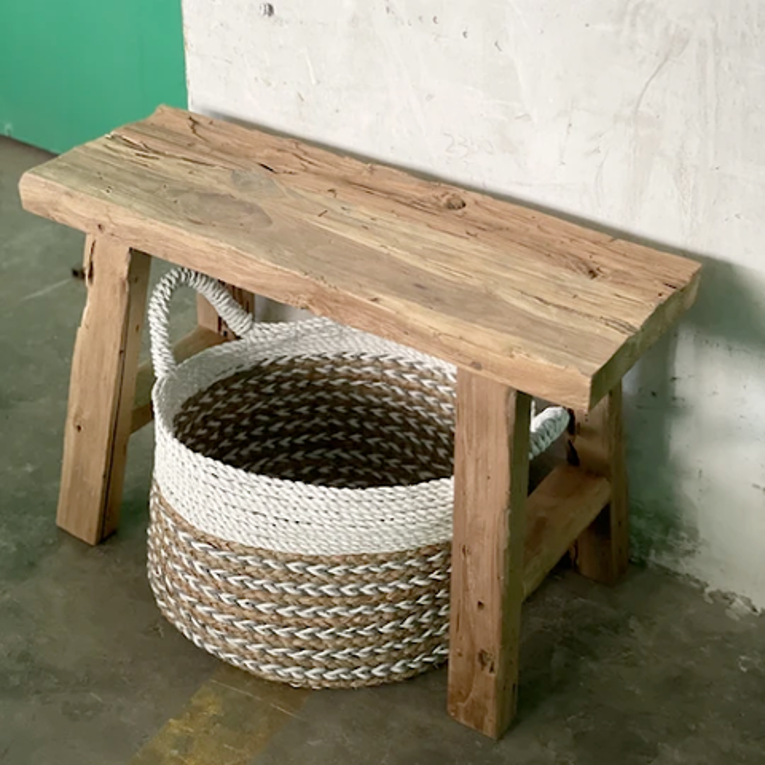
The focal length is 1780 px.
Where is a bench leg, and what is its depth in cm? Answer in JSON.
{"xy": [486, 552], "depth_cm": 169.5}
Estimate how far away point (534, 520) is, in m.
1.84
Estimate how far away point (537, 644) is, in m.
1.91
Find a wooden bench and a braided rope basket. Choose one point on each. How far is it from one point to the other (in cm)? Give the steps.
Wooden bench: at (389, 290), depth: about 165.1 cm
Braided rope basket: at (305, 496), depth: about 172.6 cm
Gap across the image: about 21.2 cm
Depth gap = 172.6 - 165.1 = 7.5 cm
Straight-line distance = sqrt(gap across the image^2 + depth gap^2) = sqrt(21.2^2 + 7.5^2) = 22.5 cm
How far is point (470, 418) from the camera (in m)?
1.64
